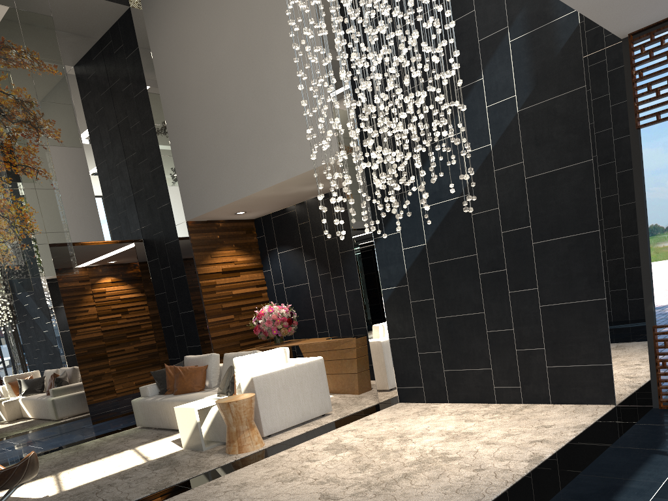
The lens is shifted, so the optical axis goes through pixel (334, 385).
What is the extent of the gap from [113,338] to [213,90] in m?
6.30

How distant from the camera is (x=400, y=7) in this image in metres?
5.32

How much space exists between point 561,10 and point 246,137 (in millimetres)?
4006

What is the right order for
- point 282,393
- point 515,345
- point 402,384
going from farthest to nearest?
point 402,384, point 282,393, point 515,345

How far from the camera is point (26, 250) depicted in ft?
23.9

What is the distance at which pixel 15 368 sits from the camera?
8.02 metres

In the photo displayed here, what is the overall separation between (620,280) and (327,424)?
10.1 ft

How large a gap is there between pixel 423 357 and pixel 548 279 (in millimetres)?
1578

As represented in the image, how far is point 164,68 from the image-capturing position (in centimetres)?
799

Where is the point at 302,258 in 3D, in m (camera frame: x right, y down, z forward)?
(-0.49, -1.99, 8.79)

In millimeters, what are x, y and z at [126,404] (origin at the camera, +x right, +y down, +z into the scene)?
(-3896, 360, 10581)

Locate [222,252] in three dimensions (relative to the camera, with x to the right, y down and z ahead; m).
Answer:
(-1.77, -2.11, 8.91)

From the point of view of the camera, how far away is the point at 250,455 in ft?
17.3

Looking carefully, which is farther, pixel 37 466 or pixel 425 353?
pixel 425 353

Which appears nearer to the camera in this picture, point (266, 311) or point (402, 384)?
point (402, 384)

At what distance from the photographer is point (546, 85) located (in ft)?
15.1

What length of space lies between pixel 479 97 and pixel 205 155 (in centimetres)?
421

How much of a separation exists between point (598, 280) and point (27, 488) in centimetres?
553

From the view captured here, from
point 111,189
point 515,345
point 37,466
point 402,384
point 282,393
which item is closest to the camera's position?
point 37,466

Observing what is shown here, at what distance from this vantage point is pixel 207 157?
7788 millimetres

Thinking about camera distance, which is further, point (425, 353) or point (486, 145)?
point (425, 353)

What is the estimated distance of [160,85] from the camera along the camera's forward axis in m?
8.13

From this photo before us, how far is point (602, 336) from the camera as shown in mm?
4755
